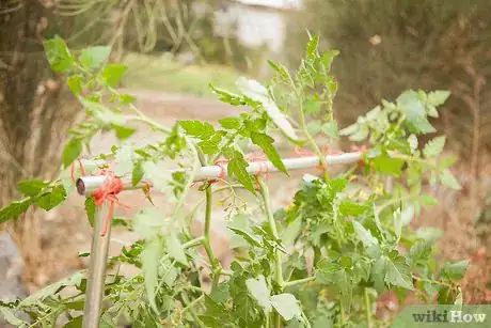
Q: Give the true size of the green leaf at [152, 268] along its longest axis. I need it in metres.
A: It's about 0.11 m long.
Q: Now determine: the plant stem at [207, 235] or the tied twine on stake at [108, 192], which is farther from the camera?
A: The farther one is the plant stem.
